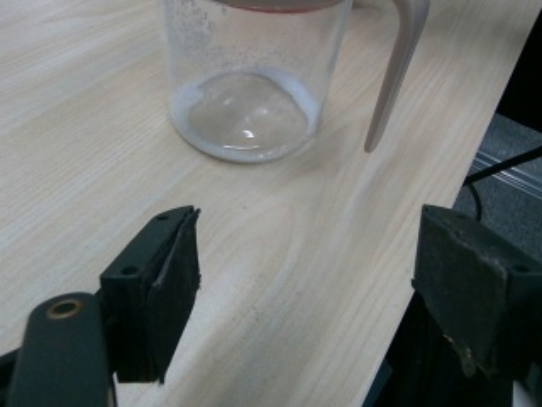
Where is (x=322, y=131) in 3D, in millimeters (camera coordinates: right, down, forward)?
(27, -38, 194)

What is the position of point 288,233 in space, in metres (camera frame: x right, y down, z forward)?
(0.008, 0.012, 0.155)

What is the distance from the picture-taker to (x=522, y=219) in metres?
1.063

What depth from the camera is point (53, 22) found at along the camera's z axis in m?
0.216

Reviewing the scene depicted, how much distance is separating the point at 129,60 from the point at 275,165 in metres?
0.106

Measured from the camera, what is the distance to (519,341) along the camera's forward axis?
0.218 ft

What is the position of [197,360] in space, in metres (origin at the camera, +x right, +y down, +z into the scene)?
(-0.024, 0.052, 0.123)

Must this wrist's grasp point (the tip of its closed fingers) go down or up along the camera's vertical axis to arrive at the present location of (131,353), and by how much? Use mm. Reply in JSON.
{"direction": "down", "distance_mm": 19}

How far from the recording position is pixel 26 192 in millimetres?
150

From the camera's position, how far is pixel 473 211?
105.0 centimetres

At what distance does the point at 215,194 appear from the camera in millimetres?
161

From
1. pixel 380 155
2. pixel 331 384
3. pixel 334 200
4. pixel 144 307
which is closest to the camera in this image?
pixel 144 307

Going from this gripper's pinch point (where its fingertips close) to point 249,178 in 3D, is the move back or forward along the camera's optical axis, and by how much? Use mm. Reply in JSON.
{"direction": "forward", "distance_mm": 55}

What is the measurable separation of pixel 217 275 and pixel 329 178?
0.071m

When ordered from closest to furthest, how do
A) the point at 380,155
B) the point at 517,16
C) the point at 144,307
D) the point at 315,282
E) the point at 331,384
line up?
the point at 144,307 < the point at 331,384 < the point at 315,282 < the point at 380,155 < the point at 517,16

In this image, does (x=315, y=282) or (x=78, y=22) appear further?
(x=78, y=22)

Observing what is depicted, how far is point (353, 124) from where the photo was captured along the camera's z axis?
20.0 cm

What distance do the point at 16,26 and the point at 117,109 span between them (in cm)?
9.0

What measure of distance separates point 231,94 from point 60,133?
0.085 meters

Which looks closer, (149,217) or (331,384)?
(331,384)

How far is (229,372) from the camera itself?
122 millimetres

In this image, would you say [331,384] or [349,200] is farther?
[349,200]

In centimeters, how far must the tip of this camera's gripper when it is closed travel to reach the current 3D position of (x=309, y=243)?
4.2

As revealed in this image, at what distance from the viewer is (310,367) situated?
0.126 metres

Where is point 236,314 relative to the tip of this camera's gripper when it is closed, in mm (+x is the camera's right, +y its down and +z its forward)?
(-25, 33, 20)

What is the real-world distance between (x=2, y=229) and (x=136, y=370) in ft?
0.352

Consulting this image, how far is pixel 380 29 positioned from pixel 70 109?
0.698 ft
